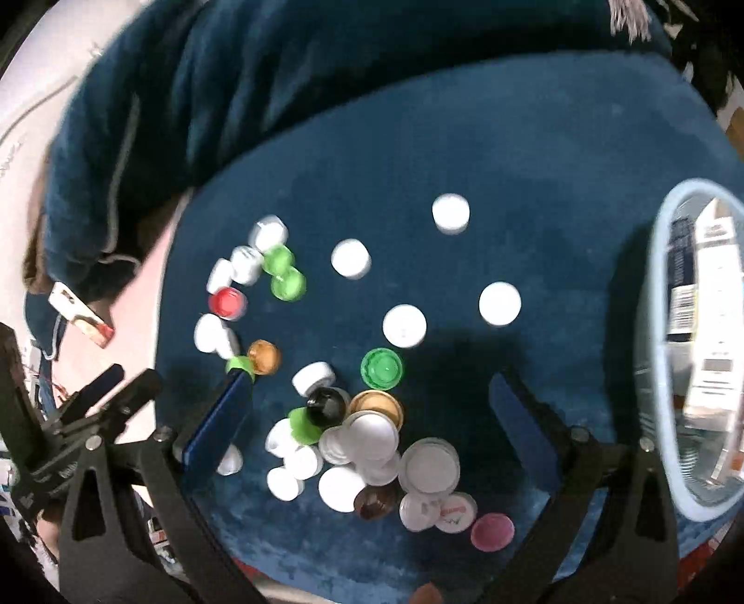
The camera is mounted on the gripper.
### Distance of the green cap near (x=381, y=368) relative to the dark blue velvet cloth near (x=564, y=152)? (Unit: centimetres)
~26.9 centimetres

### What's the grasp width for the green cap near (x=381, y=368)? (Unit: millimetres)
~30 millimetres

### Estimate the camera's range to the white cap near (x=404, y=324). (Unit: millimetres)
~205 millimetres

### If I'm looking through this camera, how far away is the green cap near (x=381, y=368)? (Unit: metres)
~0.196 metres

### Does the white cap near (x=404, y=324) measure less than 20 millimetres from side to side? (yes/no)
no

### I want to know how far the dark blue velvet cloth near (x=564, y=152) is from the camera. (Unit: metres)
~0.206 metres

